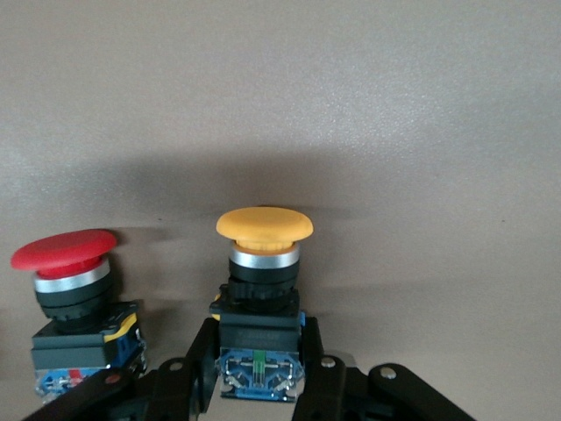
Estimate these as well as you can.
Query: Taking depth into account, what's the distance between the point at column 295, row 77 and the red button near column 66, row 272? Report lengths in mm. Return JSON.
Result: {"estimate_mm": 128}
Query: Depth difference? the point at column 309, row 290 vs. the yellow button near column 263, row 263. Report lengths in mm. Return JSON.
Result: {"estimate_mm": 31}
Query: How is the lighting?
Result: The light is fairly dim and soft, with blurry shadows on the grey surface.
Query: How far from the camera would you say the point at column 110, row 329 is? Report lengths in mm. Return JSON.
Result: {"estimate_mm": 147}
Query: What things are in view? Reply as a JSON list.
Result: ["red push button", "yellow push button", "black gripper fingers", "grey surface"]
Query: Is the camera more than 270 mm away from the red button near column 66, row 272? Return JSON.
Result: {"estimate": false}
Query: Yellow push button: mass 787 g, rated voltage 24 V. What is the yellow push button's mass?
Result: 787 g
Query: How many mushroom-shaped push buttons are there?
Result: Two
